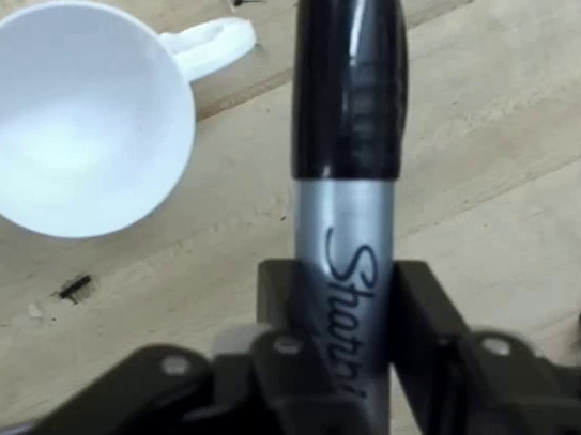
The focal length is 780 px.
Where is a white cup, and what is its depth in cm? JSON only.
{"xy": [70, 95], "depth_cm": 29.4}
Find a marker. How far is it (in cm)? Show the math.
Pixel: (351, 26)
Edge pixels: (297, 189), (393, 191)
Apparent size = sqrt((393 - 297)**2 + (191 - 189)**2) = 96 px
Real size ~ 2.0 cm
Distance = focal length * real size / apparent size = 780 * 2.0 / 96 = 16.2 cm
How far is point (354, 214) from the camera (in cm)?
15.8
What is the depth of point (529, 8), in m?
0.341
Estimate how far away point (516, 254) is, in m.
0.388
